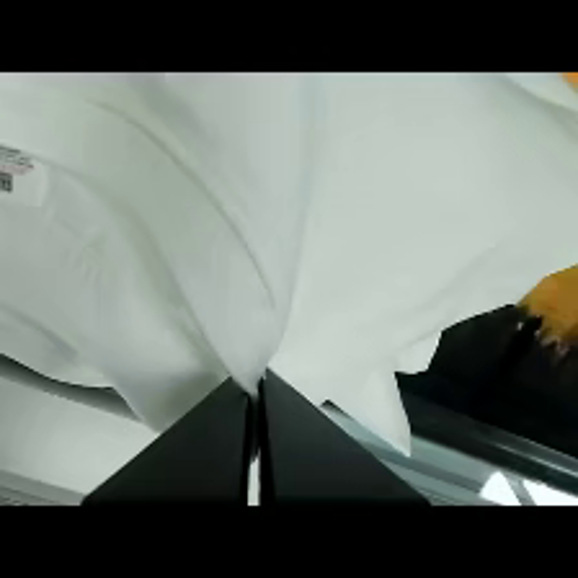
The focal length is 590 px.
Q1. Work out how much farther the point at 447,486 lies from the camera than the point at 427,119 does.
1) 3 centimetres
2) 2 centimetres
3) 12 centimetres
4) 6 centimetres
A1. 3

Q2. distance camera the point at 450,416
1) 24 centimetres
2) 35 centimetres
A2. 2

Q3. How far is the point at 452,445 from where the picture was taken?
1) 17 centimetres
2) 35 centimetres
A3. 2

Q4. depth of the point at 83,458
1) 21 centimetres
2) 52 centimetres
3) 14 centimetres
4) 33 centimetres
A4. 4

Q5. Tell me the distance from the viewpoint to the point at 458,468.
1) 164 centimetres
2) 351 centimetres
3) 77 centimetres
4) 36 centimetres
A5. 4

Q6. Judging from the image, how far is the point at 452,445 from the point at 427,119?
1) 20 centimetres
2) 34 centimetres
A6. 1

